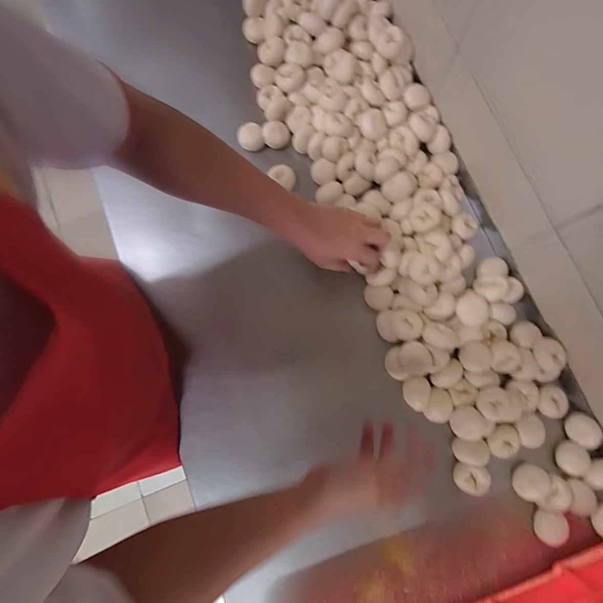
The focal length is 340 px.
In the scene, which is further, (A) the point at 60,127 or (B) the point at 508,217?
(B) the point at 508,217

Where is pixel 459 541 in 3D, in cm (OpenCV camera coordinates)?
(23.5, 35.5, 50.6)

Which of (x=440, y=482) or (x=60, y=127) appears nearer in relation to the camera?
(x=60, y=127)

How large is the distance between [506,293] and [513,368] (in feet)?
0.383

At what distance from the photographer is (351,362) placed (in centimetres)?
57.7

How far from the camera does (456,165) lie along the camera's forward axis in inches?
23.38

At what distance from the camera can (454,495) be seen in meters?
0.521

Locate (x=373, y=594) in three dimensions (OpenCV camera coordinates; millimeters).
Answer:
(106, 432, 505)

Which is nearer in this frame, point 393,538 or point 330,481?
point 330,481

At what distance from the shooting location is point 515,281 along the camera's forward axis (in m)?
0.552

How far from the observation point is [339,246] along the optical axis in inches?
18.72

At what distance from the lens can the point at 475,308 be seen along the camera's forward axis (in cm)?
53.1

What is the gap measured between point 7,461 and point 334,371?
44.6 cm

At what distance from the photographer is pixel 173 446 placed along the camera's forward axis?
1.794 ft

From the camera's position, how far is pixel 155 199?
2.000 feet

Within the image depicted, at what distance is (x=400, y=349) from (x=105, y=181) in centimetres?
58.9

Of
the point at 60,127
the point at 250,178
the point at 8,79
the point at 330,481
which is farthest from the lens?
the point at 250,178

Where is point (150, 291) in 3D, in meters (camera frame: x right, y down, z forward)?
(-0.263, -0.018, 0.594)

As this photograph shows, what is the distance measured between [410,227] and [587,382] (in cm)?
35.7

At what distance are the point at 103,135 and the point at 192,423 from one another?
1.362 feet

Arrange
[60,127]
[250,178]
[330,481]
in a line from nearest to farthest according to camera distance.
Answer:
[60,127] → [330,481] → [250,178]

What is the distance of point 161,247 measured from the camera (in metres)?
0.610

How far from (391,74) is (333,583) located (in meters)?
0.829
